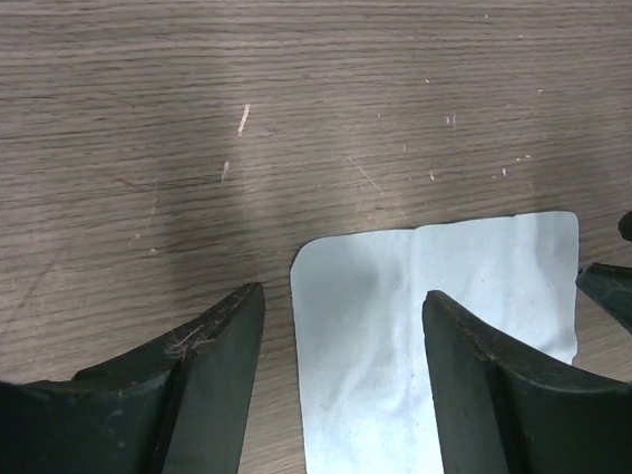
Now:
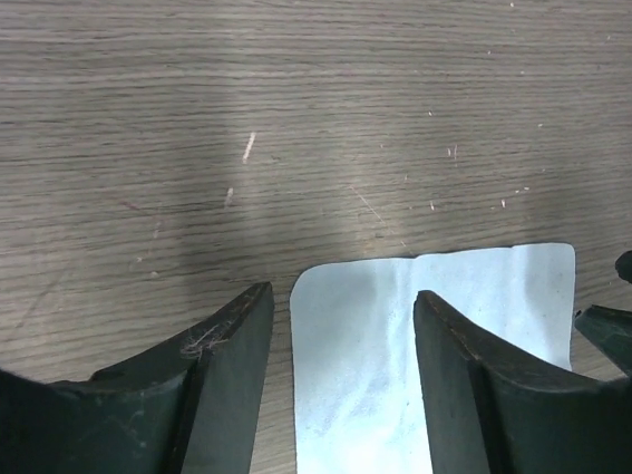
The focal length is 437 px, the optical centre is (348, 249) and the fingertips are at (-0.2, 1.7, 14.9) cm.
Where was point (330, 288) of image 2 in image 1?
[331, 262]
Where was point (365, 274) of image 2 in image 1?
[366, 247]
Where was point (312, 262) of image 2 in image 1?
[312, 236]
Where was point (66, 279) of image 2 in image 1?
[65, 258]
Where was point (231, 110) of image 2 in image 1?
[224, 82]
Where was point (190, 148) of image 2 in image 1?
[184, 122]
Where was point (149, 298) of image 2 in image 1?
[150, 275]
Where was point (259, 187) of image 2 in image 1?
[255, 160]
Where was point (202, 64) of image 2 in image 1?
[192, 34]
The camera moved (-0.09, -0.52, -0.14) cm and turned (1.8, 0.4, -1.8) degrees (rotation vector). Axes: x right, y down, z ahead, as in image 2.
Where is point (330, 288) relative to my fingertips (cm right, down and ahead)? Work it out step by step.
Same point in image 1: (331, 262)
Lens distortion: small
Corrected for the turn = (331, 262) rotated by (-1.8, -0.4, 1.8) degrees = (327, 275)
Disparity in y = 275 - 288 = -13 px
Pixels from centre = 275 - 249 = 26 px
Depth = (focal length * move down - pixels from centre * move ahead) / disparity = (437 * (-0.52) - 26 * (-0.14)) / (-13) = (-227.24 - (-3.64)) / (-13) = -223.6 / (-13) = 17.2 cm
Right of the camera = (x - centre x) * depth / focal length = (330 - 348) * 17.2 / 437 = -0.7 cm
Down from the camera = (y - centre y) * depth / focal length = (288 - 249) * 17.2 / 437 = 1.5 cm
From the fingertips = (right, down, depth) - fingertips = (-0.7, 1.5, 17.2) - (-0.2, 1.7, 14.9) = (-0.5, -0.2, 2.3) cm
Would the fingertips close on that exact spot? no
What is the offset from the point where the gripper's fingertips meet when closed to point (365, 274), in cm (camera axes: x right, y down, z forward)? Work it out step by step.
Same point in image 1: (366, 247)
Lens distortion: small
Corrected for the turn = (366, 247) rotated by (-1.8, -0.4, 1.8) degrees = (363, 261)
Disparity in y = 261 - 274 = -13 px
Pixels from centre = 261 - 249 = 12 px
Depth = (focal length * move down - pixels from centre * move ahead) / disparity = (437 * (-0.52) - 12 * (-0.14)) / (-13) = (-227.24 - (-1.68)) / (-13) = -225.56 / (-13) = 17.4 cm
Right of the camera = (x - centre x) * depth / focal length = (365 - 348) * 17.4 / 437 = 0.7 cm
Down from the camera = (y - centre y) * depth / focal length = (274 - 249) * 17.4 / 437 = 1.0 cm
From the fingertips = (right, down, depth) - fingertips = (0.7, 1.0, 17.4) - (-0.2, 1.7, 14.9) = (0.9, -0.7, 2.5) cm
Would the fingertips close on that exact spot? no
